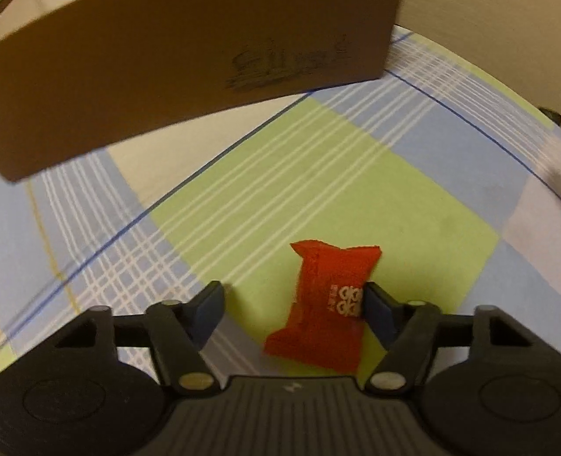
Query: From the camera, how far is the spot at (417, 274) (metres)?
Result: 0.172 m
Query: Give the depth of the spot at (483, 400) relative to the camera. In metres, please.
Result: 0.049 m
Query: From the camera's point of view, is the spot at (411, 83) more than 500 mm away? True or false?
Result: false
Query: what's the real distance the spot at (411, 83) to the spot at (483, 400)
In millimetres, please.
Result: 259 mm
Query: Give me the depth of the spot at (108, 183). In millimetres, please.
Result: 208 mm
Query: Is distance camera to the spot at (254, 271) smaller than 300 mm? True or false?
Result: true
